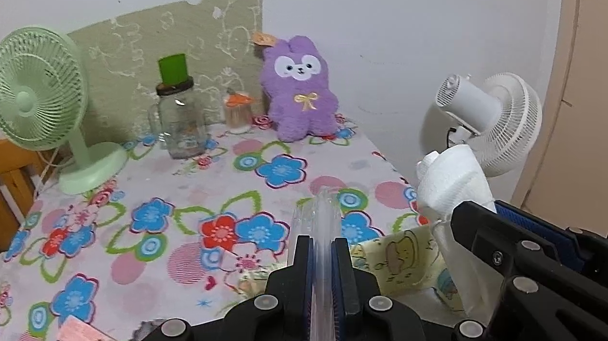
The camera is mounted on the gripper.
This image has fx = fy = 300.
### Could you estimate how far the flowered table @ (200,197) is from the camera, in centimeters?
42.2 cm

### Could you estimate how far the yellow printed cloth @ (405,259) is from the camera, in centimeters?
23.5 cm

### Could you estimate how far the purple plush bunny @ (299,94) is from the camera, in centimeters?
53.7 cm

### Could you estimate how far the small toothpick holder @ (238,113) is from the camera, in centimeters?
56.7 cm

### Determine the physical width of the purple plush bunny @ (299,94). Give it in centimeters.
12.2 cm

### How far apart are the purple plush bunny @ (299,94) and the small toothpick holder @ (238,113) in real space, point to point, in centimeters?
13.1 cm

